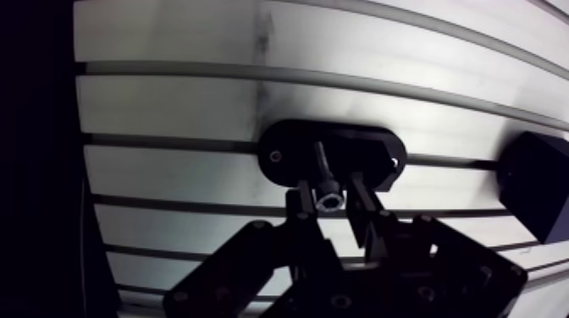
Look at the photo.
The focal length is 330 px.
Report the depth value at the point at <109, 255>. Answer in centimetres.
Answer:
Approximately 24.8 centimetres.
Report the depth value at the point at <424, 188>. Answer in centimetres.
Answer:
Approximately 24.2 centimetres.
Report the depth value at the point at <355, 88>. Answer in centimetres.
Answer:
Approximately 20.6 centimetres.
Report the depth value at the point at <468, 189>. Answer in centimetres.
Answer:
Approximately 24.7 centimetres.
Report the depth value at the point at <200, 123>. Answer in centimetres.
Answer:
Approximately 20.4 centimetres.
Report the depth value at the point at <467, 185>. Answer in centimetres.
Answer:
Approximately 24.5 centimetres.
